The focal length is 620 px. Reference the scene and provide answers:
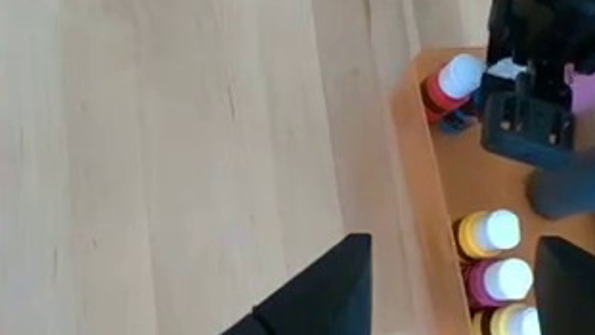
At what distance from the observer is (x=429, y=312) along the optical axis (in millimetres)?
483

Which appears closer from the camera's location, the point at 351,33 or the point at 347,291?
the point at 347,291

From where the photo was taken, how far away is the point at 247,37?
0.505 metres

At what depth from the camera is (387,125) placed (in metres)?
0.514

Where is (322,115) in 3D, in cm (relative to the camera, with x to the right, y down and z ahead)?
(2.2, -4.2, 50.3)

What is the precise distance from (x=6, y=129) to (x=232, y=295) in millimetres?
187

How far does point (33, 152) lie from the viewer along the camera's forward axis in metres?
0.450

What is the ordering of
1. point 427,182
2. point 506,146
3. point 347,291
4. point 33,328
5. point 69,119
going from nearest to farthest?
point 347,291
point 506,146
point 33,328
point 69,119
point 427,182

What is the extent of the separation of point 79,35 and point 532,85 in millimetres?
321

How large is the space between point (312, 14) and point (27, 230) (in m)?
0.265

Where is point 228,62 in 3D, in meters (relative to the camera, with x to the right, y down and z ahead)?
(-0.051, -0.082, 0.496)

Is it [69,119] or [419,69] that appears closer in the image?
[69,119]

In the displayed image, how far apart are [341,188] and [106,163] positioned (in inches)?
6.69

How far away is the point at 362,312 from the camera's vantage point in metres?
0.088

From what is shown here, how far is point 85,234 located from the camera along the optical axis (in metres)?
0.444

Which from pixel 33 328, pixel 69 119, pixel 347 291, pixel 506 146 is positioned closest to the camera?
pixel 347 291

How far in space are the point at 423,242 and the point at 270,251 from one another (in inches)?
4.88

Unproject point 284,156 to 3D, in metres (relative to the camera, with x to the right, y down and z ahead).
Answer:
(-0.008, -0.009, 0.488)

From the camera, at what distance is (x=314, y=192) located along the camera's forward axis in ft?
1.595

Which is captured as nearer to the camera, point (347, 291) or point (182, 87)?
point (347, 291)

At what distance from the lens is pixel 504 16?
1.279 ft

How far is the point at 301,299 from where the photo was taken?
80 millimetres

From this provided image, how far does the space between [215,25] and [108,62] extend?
0.083 meters
